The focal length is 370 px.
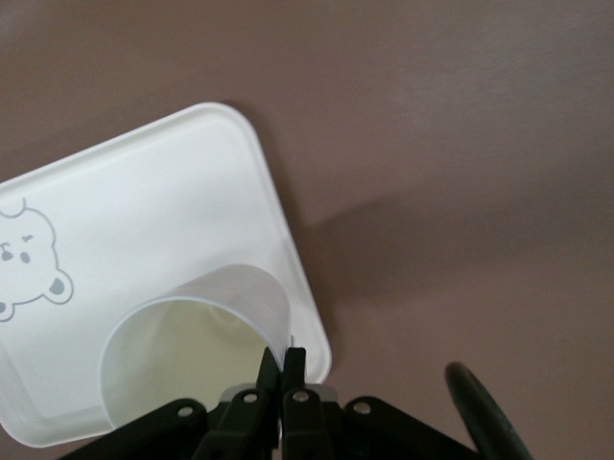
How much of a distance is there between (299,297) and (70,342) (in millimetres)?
203

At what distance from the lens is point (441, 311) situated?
10.41 inches

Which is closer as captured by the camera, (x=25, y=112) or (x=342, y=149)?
(x=342, y=149)

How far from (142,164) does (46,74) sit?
0.317 ft

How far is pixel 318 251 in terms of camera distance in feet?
0.878

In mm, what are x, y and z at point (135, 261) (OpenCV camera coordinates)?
(-133, 23, 285)

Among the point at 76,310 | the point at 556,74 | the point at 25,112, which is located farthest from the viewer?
the point at 76,310

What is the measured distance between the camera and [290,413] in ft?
0.351

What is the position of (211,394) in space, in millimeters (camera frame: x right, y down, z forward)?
(-52, 87, 197)

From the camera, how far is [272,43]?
0.242 m

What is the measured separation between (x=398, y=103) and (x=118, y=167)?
20.3 cm

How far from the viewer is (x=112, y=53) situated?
0.258 meters

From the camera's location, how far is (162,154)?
26.4 centimetres

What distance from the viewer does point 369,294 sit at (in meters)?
0.269

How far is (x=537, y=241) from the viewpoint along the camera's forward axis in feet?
0.804

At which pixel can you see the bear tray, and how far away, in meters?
(145, 220), 0.276 meters

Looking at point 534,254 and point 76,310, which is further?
point 76,310

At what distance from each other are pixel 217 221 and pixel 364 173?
0.110 metres
